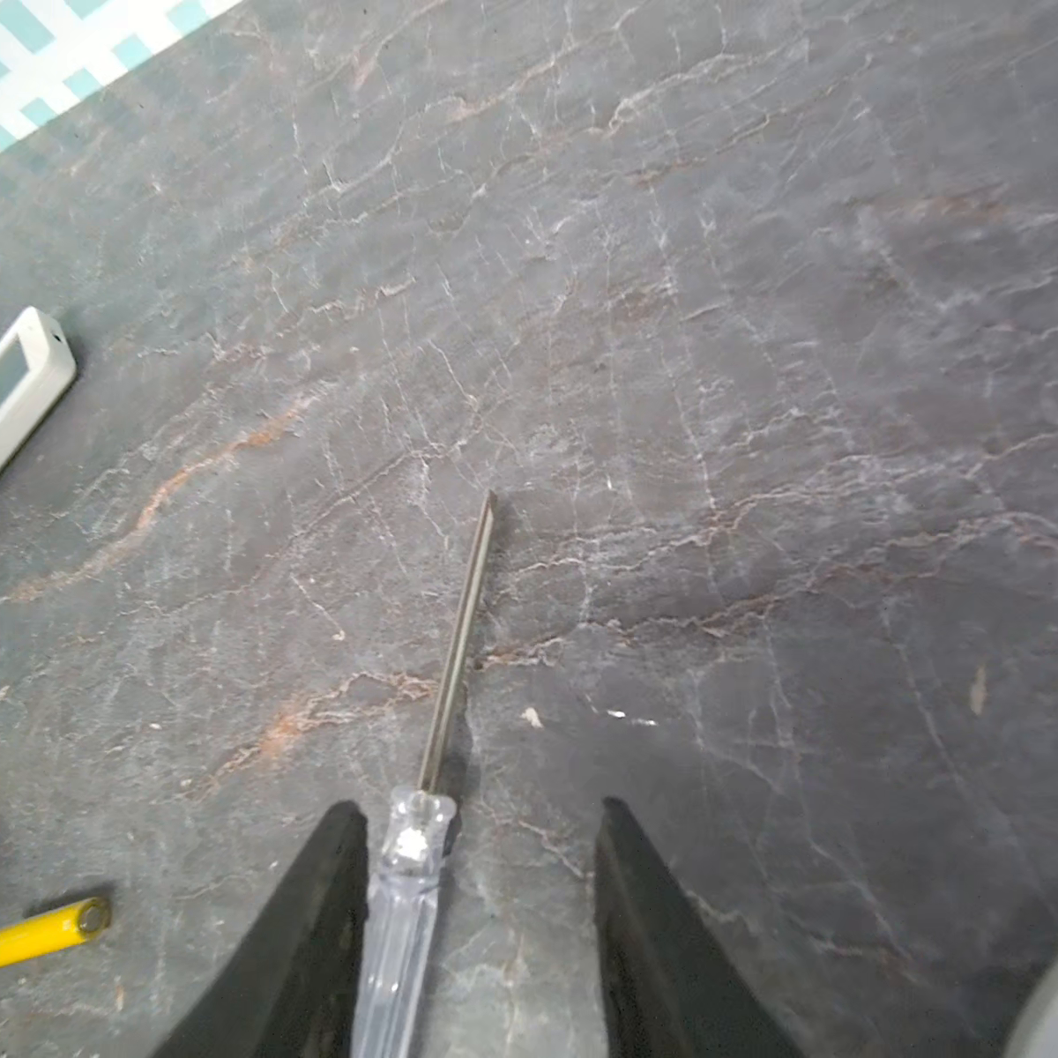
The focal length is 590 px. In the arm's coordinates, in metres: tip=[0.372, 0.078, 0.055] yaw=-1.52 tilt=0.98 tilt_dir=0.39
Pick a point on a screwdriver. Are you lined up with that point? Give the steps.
Screwdriver: pixel (403, 890)
Spot straight below the gripper: (562, 831)
Offset right in the image ≈ -0.041 m
Offset up in the image ≈ -0.013 m
Image right, in the arm's axes = (cos(yaw), sin(yaw)) = (cos(-1.52), sin(-1.52)) = (0.051, -0.999)
Image up, in the arm's axes = (-sin(yaw), cos(yaw)) = (0.999, 0.051)
Move = offset right * image right + offset up * image up = -0.041 * (0.051, -0.999) + (-0.013) * (0.999, 0.051) = (-0.015, 0.040) m
Target = tip + move = (0.372, 0.078) + (-0.015, 0.040) = (0.357, 0.118) m
Distance to move = sqrt((-0.015)^2 + 0.040^2) = 0.043 m
Lined up (within 0.02 m)? 0.043 >= 0.02, so no
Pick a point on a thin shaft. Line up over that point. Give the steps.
Thin shaft: pixel (486, 519)
Spot straight below the gripper: (562, 831)
Offset right in the image ≈ -0.014 m
Offset up in the image ≈ 0.071 m
Image right, in the arm's axes = (cos(yaw), sin(yaw)) = (cos(-1.52), sin(-1.52)) = (0.051, -0.999)
Image up, in the arm's axes = (-sin(yaw), cos(yaw)) = (0.999, 0.051)
Move = offset right * image right + offset up * image up = -0.014 * (0.051, -0.999) + 0.071 * (0.999, 0.051) = (0.070, 0.018) m
Target = tip + move = (0.372, 0.078) + (0.070, 0.018) = (0.442, 0.096) m
Distance to move = sqrt(0.070^2 + 0.018^2) = 0.072 m
Lined up to begin with (within 0.02 m)? 0.072 >= 0.02, so no
